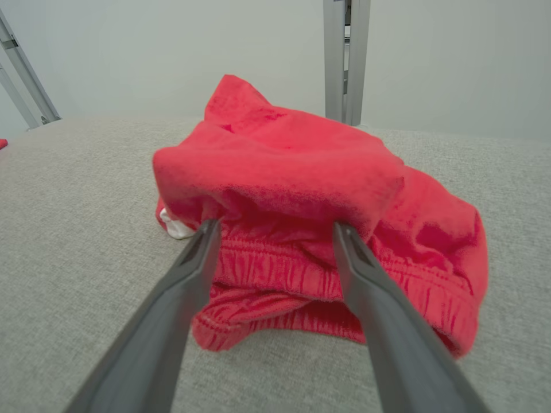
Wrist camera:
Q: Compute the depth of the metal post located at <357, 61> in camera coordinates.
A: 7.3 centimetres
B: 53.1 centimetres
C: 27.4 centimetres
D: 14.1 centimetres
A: B
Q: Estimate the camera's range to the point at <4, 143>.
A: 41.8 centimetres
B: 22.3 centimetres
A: A
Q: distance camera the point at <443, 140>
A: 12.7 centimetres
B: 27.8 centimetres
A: B
